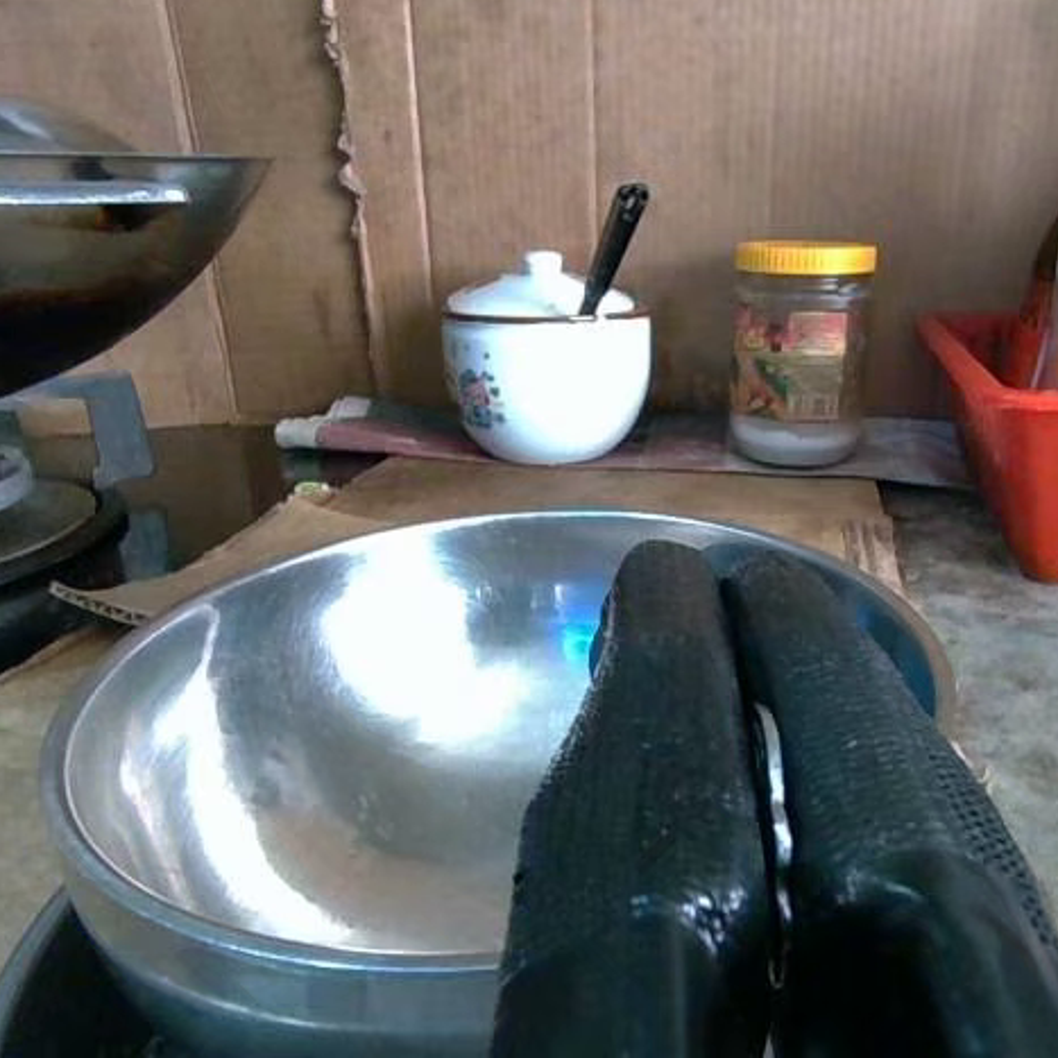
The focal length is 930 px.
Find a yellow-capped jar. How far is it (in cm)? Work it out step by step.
Position in the image: (800, 350)
Opposite edges: (799, 465), (806, 241)
Span in the image = √((806 - 799)² + (465 - 241)²) = 224 px
True span ≈ 11.5 cm
Distance from the camera = focal length · true span / span in the image = 930 · 11.5 / 224 = 47.7 cm
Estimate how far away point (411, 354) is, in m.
0.615
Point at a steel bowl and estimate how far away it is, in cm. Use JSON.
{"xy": [345, 741], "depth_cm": 19.9}
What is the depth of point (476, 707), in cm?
21.8
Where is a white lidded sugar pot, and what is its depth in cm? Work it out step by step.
Position in the image: (542, 359)
Opposite edges: (545, 252), (545, 463)
Span in the image = 463 - 252 = 211 px
True span ≈ 11.8 cm
Distance from the camera = focal length · true span / span in the image = 930 · 11.8 / 211 = 52.0 cm
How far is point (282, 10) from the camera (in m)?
0.565
